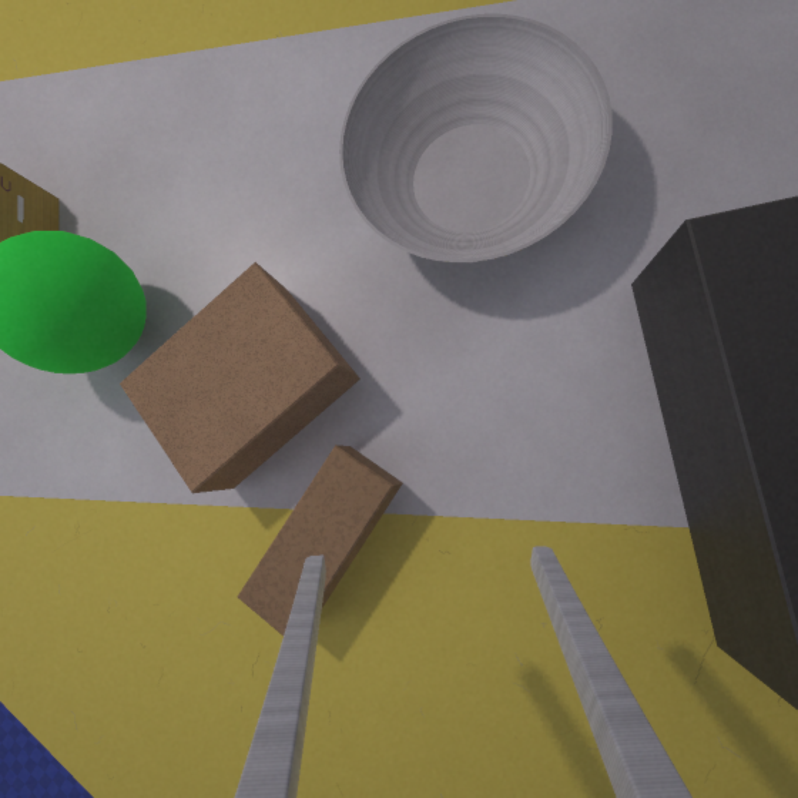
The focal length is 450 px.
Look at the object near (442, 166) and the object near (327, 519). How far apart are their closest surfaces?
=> 8.7 cm.
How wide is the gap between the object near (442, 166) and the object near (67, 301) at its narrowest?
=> 11.2 cm.
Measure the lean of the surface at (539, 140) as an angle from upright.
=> 50°.
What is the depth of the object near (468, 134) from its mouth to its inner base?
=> 3.0 cm.
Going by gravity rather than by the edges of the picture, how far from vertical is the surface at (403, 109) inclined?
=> 45°.
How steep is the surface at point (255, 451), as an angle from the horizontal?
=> 90°.
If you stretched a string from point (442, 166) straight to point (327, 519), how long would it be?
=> 17.7 cm.
